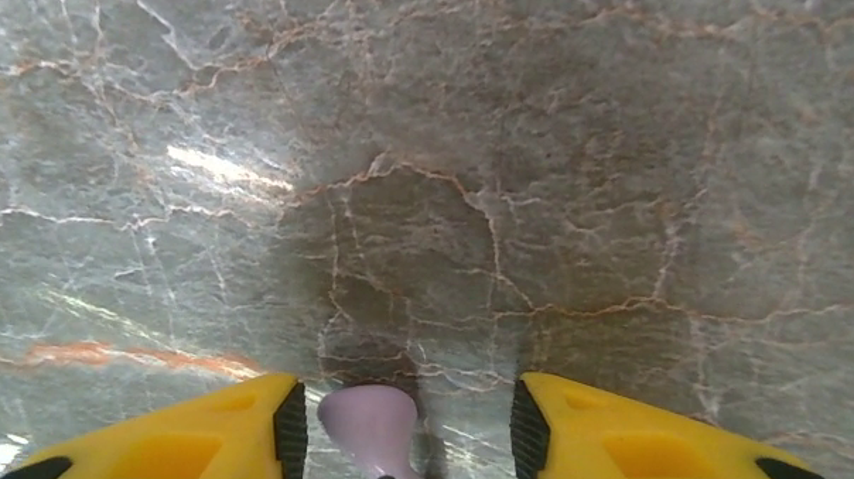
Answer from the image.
For the lilac earbud located at (368, 420), what's the left/right correction for the gripper? A rough figure will do. Use a full sentence.
=> Measured left/right from the fingertips, the lilac earbud located at (368, 420) sits 7 mm left.
How far back from the lens is the lilac earbud located at (368, 420)? A rough figure will do. Use a full sentence.
=> The lilac earbud located at (368, 420) sits 91 mm from the camera.
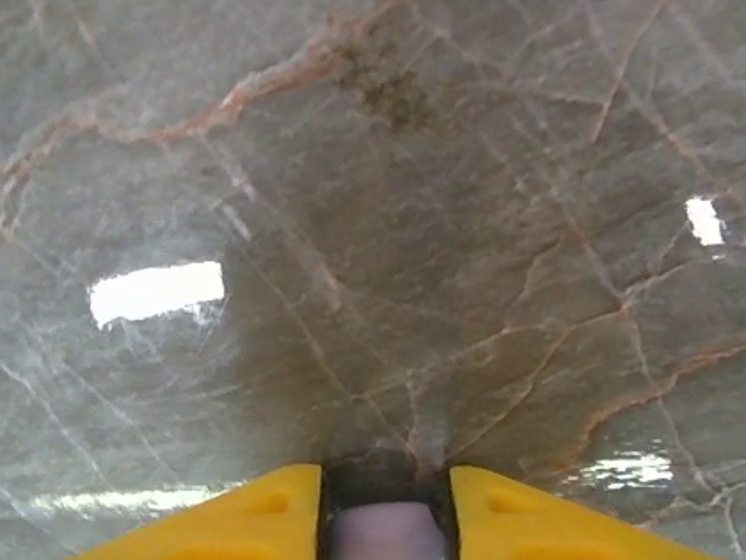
How far back from the lens is the smooth lilac earbud located at (389, 546)? A rough figure will do. Use a full sentence.
=> The smooth lilac earbud located at (389, 546) sits 89 mm from the camera.
